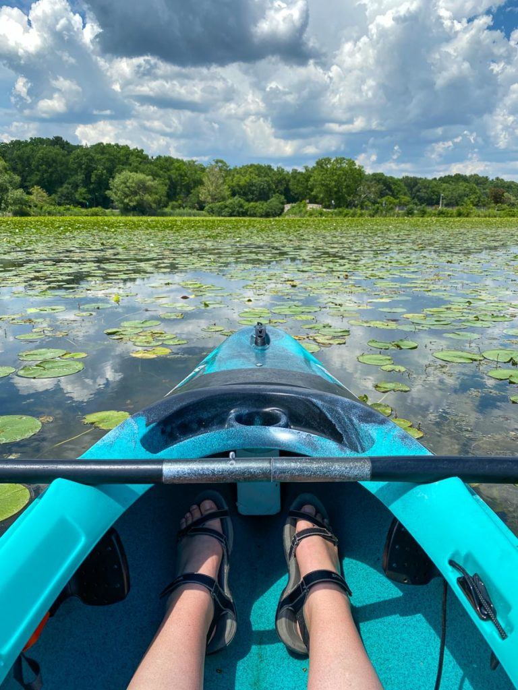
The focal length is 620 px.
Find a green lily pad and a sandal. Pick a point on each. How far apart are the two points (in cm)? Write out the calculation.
Green lily pad: pixel (50, 369), depth ≈ 199.6 cm
Sandal: pixel (214, 586), depth ≈ 93.2 cm
Offset across the image ≈ 67.1 cm
Depth offset = 199.6 - 93.2 = 106.4 cm
Distance = √(offset across the image² + depth offset²) = √(67.1² + 106.4²) = 125.8 cm
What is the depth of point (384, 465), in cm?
78.3
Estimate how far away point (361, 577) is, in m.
1.003
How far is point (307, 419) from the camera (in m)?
1.064
